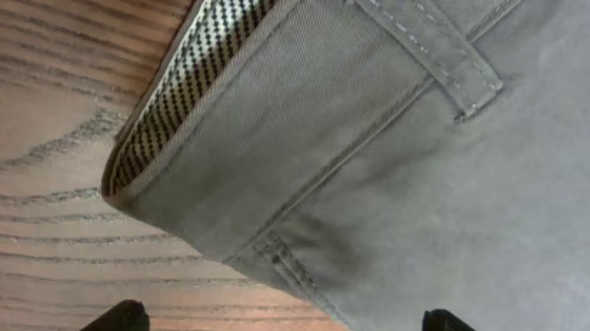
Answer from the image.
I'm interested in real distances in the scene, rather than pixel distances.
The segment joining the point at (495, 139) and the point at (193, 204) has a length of 0.084 m.
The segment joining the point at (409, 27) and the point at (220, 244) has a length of 0.076 m.
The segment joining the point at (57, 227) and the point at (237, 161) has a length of 0.053 m.
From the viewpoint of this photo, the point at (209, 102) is 0.110 m away.
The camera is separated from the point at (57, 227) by 0.124 m.
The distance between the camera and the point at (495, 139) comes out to 0.128 m.
